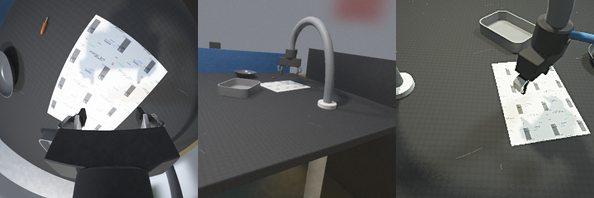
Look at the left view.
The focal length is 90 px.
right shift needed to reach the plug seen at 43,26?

no

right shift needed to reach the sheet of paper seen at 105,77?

no

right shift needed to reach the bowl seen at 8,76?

no

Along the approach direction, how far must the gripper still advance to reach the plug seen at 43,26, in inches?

2.0

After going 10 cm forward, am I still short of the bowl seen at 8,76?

no

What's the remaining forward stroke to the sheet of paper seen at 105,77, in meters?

0.068

